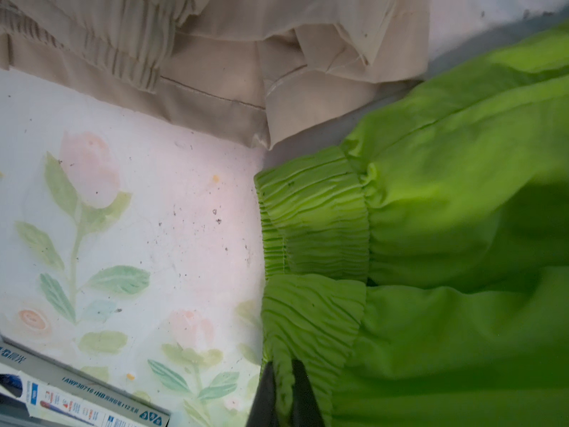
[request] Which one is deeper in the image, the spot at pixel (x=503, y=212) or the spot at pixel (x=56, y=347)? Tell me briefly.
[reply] the spot at pixel (x=56, y=347)
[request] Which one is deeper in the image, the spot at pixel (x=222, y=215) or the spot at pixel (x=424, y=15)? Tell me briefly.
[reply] the spot at pixel (x=222, y=215)
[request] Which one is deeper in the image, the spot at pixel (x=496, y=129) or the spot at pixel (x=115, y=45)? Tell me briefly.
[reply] the spot at pixel (x=496, y=129)
